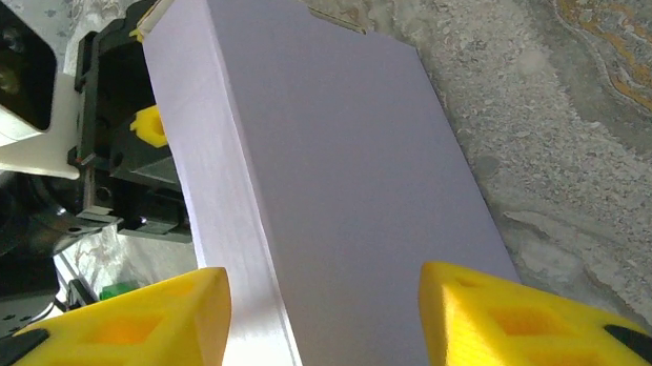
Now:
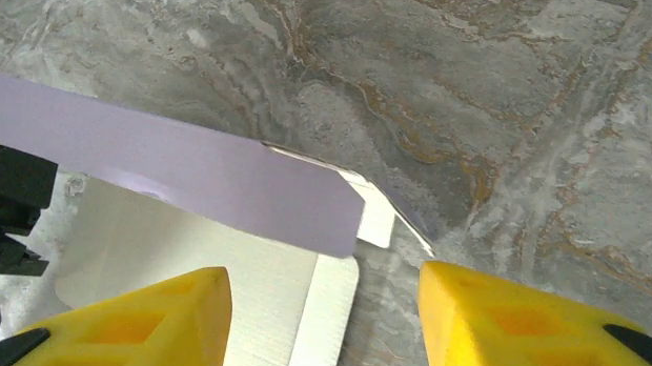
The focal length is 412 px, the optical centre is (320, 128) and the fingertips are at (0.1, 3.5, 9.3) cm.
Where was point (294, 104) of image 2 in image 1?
[431, 7]
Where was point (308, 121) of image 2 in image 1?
[450, 34]
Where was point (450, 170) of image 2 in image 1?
out of view
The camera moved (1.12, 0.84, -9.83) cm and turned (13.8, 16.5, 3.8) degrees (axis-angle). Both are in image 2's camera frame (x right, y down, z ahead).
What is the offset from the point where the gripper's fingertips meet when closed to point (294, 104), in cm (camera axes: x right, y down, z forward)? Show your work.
Same point in image 1: (431, 7)
Lens distortion: small
With the camera's turn undone = (431, 7) rotated by (-13.8, -16.5, -3.8) degrees = (303, 109)
Disparity in x = 303 - 294 = 9 px, too small to triangulate
Depth ≈ 34.5 cm
Right of the camera = (x - centre x) × depth / focal length = (294 - 320) × 34.5 / 412 = -2.2 cm
Down from the camera = (y - centre y) × depth / focal length = (104 - 128) × 34.5 / 412 = -2.0 cm
Offset = (right, down, depth) - fingertips = (-2.2, -2.0, 34.5) - (0.1, 3.5, 9.3) = (-2.3, -5.5, 25.2) cm
Would closing now pinch that exact spot? no
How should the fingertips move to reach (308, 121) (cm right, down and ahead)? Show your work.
Same point in image 1: (450, 34)
Lens distortion: small
With the camera's turn undone = (450, 34) rotated by (-13.8, -16.5, -3.8) degrees = (322, 133)
Disparity in x = 322 - 308 = 14 px
Pixels from centre = 322 - 320 = 2 px
Depth = (focal length × move right - pixels from centre × move ahead) / disparity = (412 × 1.12 - 2 × (-9.83)) / 14 = (461.44 - (-19.66)) / 14 = 481.1 / 14 = 34.4 cm
Right of the camera = (x - centre x) × depth / focal length = (308 - 320) × 34.4 / 412 = -1.0 cm
Down from the camera = (y - centre y) × depth / focal length = (121 - 128) × 34.4 / 412 = -0.6 cm
Offset = (right, down, depth) - fingertips = (-1.0, -0.6, 34.4) - (0.1, 3.5, 9.3) = (-1.1, -4.1, 25.1) cm
Would closing now pinch that exact spot? no
